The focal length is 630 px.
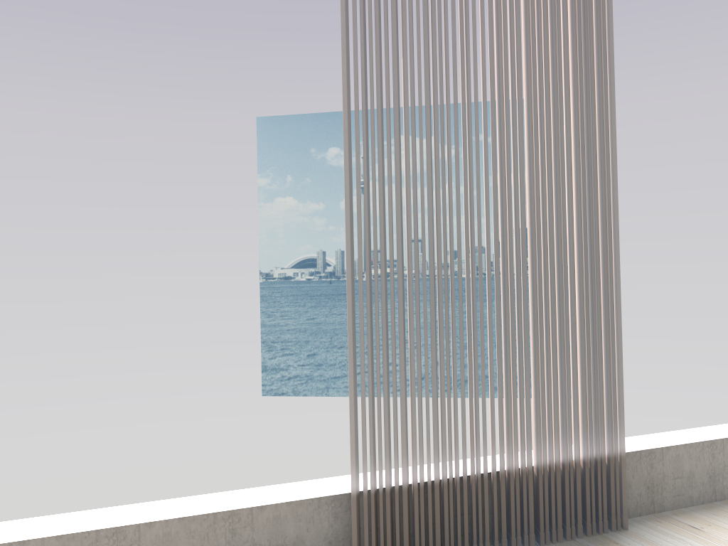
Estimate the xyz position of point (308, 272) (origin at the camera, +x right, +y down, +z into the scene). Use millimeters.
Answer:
(-2859, -18, 32719)

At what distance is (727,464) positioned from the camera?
2.68 metres

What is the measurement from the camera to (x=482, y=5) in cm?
222

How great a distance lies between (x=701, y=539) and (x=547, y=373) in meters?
0.81

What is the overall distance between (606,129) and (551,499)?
1389mm

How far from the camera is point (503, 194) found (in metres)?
2.23

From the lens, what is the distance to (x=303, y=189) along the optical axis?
32.8m

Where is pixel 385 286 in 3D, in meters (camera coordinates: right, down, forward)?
(0.07, 0.05, 2.08)

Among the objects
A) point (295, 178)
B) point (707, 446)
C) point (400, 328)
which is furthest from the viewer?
point (295, 178)

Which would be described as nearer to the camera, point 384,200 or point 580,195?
point 384,200

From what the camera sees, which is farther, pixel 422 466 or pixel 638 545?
pixel 638 545

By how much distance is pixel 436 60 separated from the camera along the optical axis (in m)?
2.14

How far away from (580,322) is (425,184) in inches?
1176

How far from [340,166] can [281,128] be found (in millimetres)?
3803

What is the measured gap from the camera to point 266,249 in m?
33.1

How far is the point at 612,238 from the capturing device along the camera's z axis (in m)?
2.44

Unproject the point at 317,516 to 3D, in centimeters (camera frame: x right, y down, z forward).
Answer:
(-15, 79, 205)

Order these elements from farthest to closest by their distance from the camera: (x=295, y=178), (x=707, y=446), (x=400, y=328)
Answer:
(x=295, y=178) > (x=707, y=446) > (x=400, y=328)

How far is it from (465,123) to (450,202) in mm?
285

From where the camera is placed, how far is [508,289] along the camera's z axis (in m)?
2.22

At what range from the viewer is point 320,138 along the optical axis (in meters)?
32.7

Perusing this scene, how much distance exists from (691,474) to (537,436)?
2.77ft
